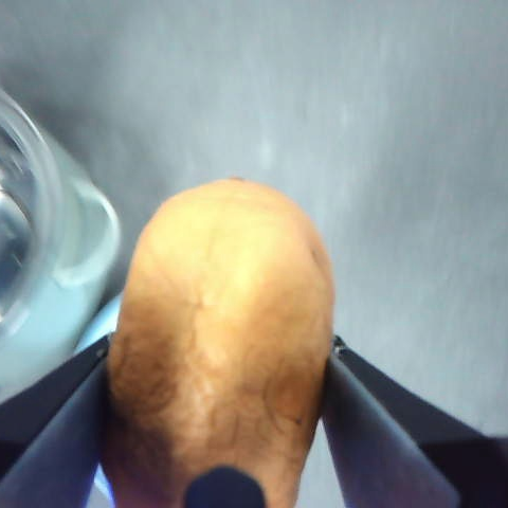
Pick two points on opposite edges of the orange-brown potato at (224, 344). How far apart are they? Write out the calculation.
Real span ≈ 5.0 cm
Edge pixels: (111, 340), (330, 349)
Span in pixels = √((330 − 111)² + (349 − 340)²) = 219 px
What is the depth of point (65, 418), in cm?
9.0
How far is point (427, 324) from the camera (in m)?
0.41
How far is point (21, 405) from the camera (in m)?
0.09
